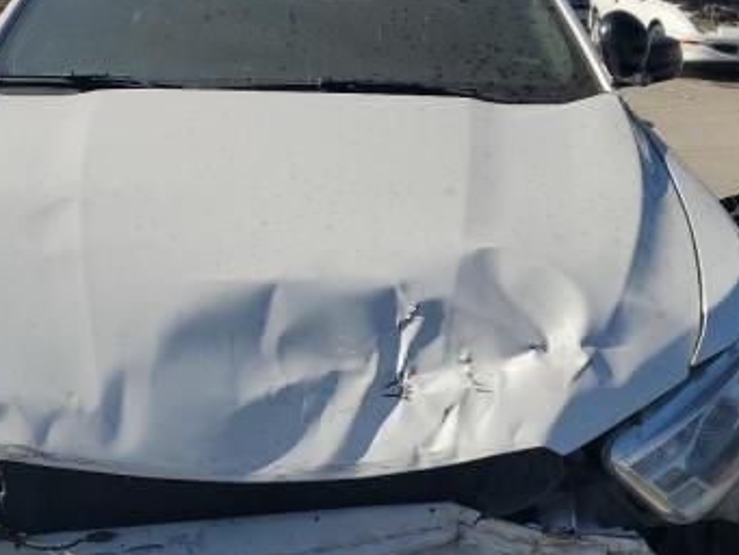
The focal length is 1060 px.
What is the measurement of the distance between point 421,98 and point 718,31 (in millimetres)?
9795

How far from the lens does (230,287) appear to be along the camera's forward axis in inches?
77.9

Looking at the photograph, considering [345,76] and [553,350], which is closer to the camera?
[553,350]

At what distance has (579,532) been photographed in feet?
6.01

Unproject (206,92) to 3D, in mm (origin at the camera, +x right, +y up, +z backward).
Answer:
(-447, 510, -2879)

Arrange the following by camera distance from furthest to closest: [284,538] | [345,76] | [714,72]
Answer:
[714,72]
[345,76]
[284,538]

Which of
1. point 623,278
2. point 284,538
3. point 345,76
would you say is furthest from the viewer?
point 345,76

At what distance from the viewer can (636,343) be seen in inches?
77.3

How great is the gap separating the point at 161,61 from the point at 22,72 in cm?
41

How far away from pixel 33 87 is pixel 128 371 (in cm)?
144

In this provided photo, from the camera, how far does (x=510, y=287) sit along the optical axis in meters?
2.06

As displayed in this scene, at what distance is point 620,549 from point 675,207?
91 centimetres

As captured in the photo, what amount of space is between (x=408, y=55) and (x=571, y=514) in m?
1.68

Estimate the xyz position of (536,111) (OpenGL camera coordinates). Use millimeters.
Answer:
(444, 445, -2878)

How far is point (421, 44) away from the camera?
3.20 metres

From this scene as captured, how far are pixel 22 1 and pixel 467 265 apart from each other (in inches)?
77.1

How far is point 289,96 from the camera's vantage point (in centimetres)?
286

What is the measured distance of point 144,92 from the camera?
2865 millimetres

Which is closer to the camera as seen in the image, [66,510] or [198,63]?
[66,510]

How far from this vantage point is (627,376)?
1910mm

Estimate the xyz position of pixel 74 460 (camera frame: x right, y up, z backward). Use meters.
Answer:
(-0.49, -0.31, -1.73)

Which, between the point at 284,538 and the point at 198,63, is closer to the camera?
the point at 284,538

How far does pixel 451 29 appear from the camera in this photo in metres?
3.27
